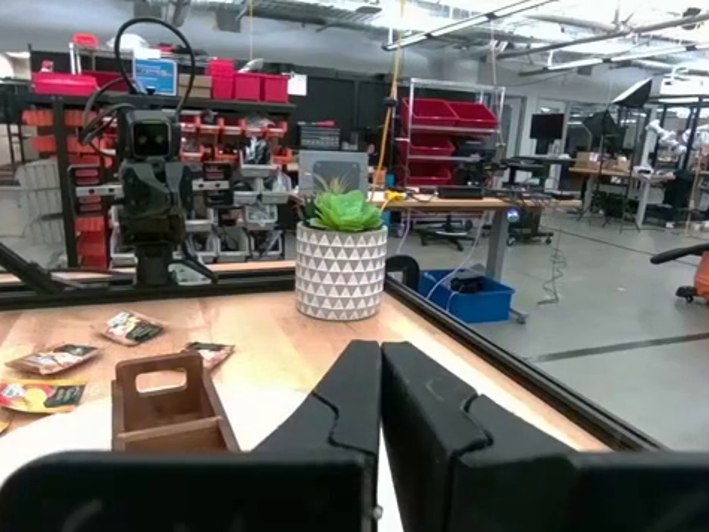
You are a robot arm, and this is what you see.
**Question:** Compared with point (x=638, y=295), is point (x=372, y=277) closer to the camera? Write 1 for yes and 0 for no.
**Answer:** 1

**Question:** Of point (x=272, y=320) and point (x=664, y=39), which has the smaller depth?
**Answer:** point (x=272, y=320)

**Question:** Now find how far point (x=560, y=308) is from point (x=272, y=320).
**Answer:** roughly 2.84 metres

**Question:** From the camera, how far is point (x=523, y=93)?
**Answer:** roughly 5.18 metres

